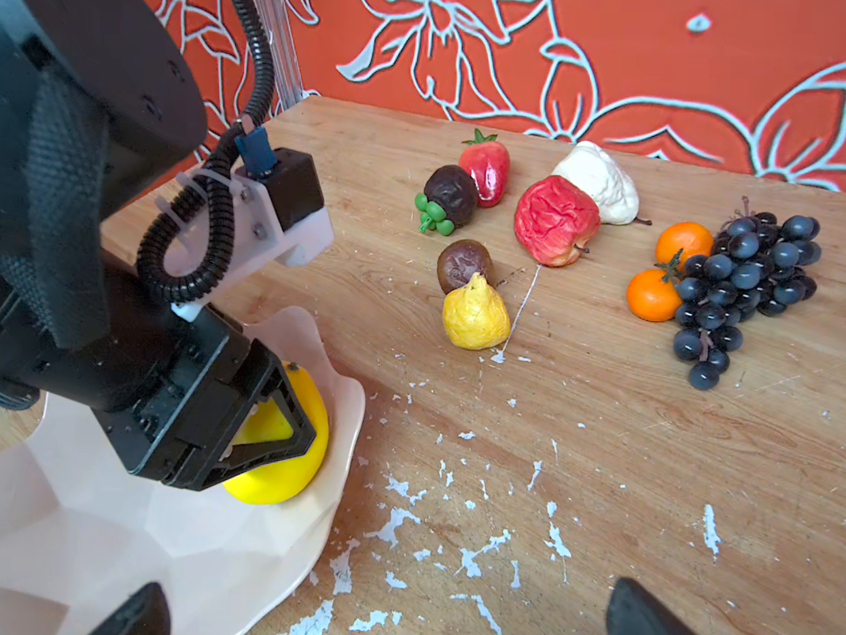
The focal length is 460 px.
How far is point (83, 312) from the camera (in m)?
0.13
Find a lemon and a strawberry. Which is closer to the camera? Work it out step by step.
Lemon: pixel (474, 313), depth ≈ 35.9 cm
Strawberry: pixel (483, 160), depth ≈ 51.4 cm
Compare the depths: 35.9 < 51.4
Closer: lemon
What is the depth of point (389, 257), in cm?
49.4
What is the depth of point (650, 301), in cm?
37.4
